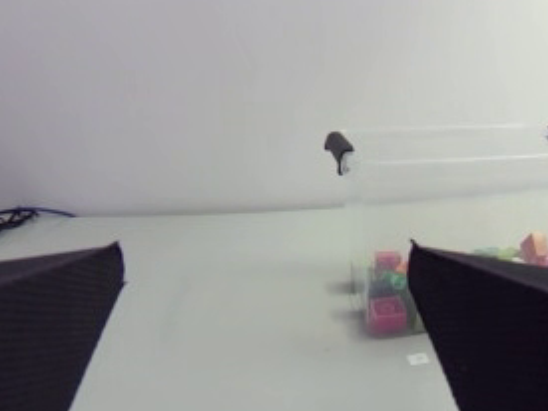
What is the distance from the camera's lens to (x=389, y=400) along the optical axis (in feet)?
1.10

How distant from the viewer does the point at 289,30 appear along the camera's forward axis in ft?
2.40

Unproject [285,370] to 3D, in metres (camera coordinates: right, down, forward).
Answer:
(0.011, 0.147, 0.384)

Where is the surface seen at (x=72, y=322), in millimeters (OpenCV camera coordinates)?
(-42, 26, 87)

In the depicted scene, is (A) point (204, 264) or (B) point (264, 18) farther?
(B) point (264, 18)

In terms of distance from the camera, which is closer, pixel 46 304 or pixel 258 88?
pixel 46 304

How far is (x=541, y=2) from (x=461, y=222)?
26.27 inches

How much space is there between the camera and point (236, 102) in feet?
2.51

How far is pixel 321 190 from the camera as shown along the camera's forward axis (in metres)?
0.82

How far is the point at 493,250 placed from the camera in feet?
1.26

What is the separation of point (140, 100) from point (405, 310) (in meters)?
0.57

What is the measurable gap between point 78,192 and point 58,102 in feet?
0.57

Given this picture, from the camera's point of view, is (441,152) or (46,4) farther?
(46,4)

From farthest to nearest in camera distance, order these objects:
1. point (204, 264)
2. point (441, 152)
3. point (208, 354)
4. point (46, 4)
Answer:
1. point (46, 4)
2. point (204, 264)
3. point (441, 152)
4. point (208, 354)

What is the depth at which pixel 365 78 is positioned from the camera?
76.4cm

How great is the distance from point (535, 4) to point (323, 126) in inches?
20.06

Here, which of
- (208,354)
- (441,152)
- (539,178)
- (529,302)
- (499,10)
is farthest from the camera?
(499,10)

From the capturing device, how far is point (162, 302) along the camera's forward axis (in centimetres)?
50.5

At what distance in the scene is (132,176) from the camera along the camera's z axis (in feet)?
2.61

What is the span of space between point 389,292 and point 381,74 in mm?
486

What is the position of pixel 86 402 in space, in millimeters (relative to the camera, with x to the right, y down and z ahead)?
(-153, 169, 331)

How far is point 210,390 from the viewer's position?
35.8 cm

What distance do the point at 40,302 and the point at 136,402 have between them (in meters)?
0.31
